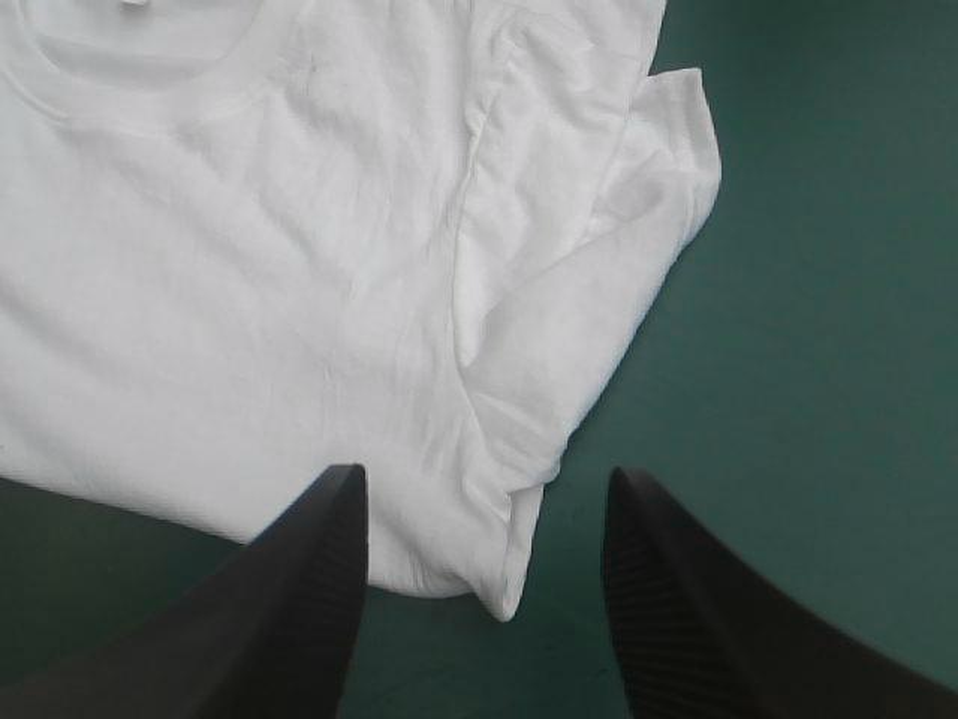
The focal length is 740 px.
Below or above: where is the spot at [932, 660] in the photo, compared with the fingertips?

Below

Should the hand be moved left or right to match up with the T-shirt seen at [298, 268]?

Left

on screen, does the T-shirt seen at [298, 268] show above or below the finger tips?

Above

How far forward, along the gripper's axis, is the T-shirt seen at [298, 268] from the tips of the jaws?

8in

